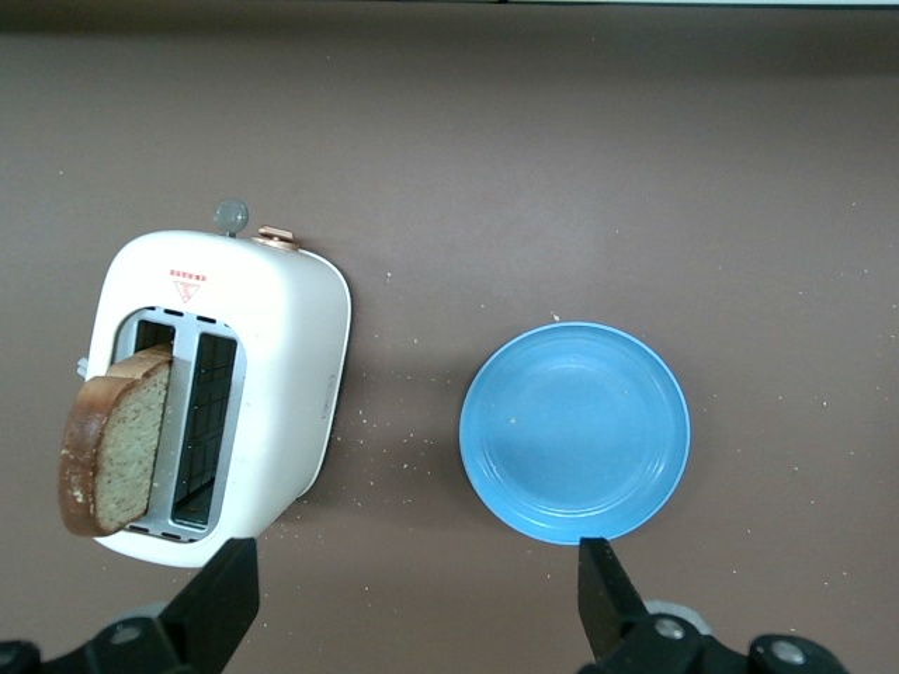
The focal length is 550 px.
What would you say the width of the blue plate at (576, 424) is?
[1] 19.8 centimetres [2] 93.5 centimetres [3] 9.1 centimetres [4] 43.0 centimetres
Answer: [1] 19.8 centimetres
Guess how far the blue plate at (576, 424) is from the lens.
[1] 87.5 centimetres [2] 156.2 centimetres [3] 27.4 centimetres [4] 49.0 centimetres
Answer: [4] 49.0 centimetres
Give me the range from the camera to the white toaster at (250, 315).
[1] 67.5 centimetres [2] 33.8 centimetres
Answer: [2] 33.8 centimetres
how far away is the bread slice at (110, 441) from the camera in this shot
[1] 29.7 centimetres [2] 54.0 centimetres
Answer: [1] 29.7 centimetres
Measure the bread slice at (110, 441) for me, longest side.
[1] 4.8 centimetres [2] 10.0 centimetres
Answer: [2] 10.0 centimetres
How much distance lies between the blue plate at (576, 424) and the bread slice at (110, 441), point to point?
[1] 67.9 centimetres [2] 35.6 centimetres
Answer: [2] 35.6 centimetres
